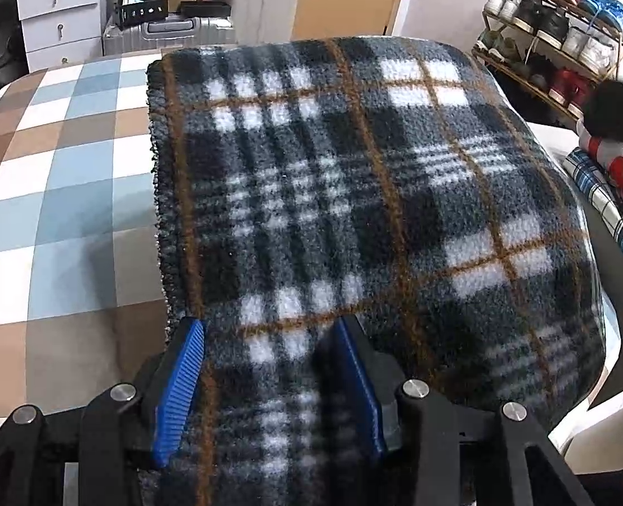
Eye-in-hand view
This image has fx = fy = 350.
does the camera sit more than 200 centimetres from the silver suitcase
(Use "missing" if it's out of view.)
nope

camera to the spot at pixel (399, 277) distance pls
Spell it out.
twelve centimetres

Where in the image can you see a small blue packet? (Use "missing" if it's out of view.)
missing

